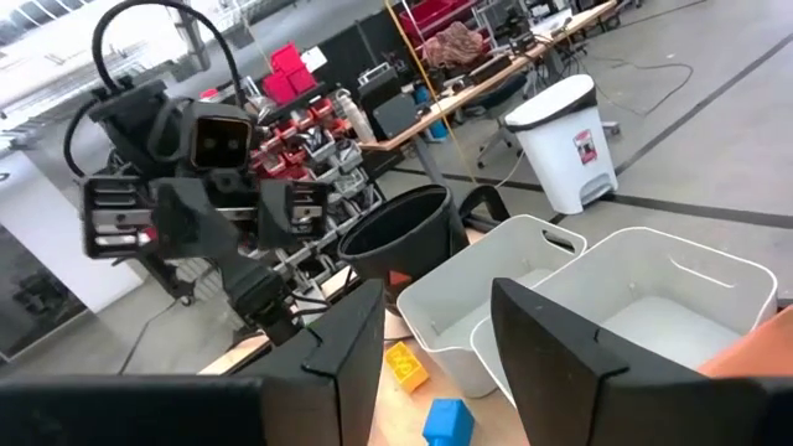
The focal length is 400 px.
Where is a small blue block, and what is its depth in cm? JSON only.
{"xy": [450, 419], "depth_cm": 36.0}
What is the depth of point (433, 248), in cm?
50.5
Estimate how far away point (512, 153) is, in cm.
333.8
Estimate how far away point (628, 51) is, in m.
4.079
